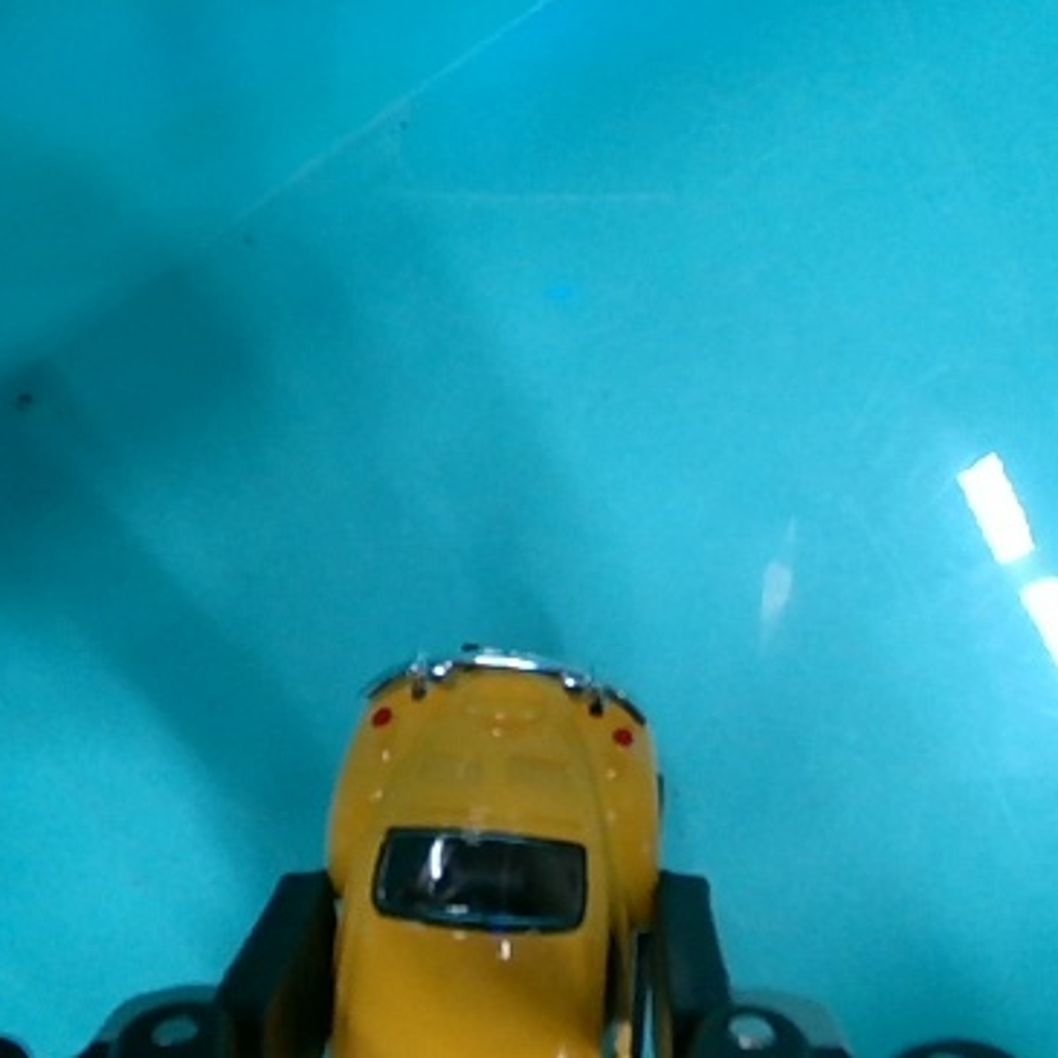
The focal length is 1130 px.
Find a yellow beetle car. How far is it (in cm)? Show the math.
Location: (497, 804)
Edge pixels: (338, 933), (633, 940)
Size in the image = √((633 − 338)² + (940 − 933)²) = 295 px
True size ≈ 3.7 cm
Distance from the camera = focal length × true size / size in the image = 1130 × 3.7 / 295 = 14.2 cm
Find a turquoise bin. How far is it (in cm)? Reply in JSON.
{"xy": [859, 294], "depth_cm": 17.4}
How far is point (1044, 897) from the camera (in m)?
0.199
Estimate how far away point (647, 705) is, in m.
0.190
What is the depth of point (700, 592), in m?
0.185
